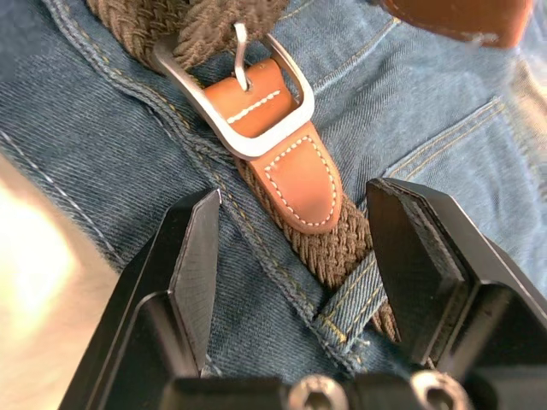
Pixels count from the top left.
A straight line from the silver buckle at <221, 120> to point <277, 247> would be forty-four millimetres long.
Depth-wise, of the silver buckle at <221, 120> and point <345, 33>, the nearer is the silver buckle at <221, 120>.
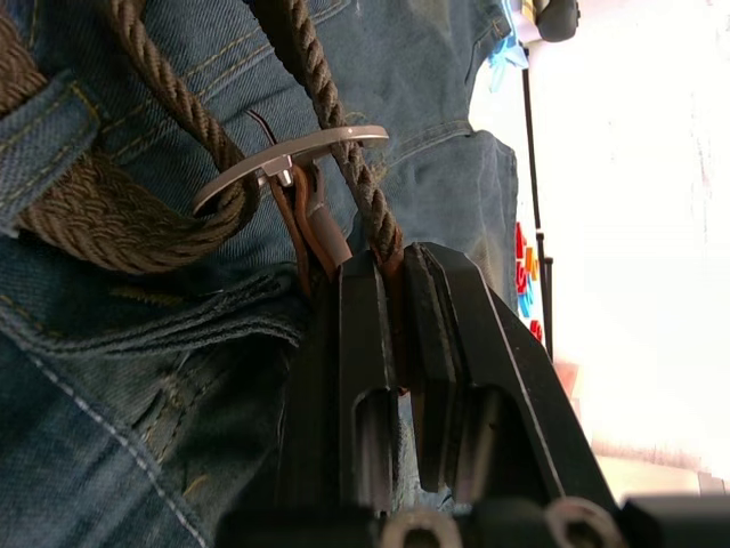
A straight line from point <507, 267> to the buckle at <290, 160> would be four hundred one millimetres long.
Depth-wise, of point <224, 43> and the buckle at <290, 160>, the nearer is the buckle at <290, 160>.
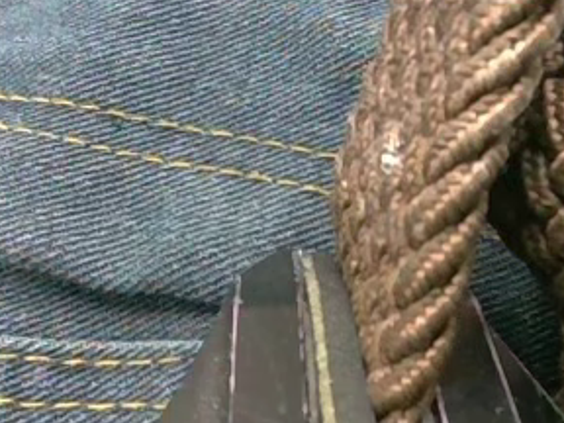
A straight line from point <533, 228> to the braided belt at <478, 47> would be nineteen millimetres long.
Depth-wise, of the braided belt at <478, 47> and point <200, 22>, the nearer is the braided belt at <478, 47>.
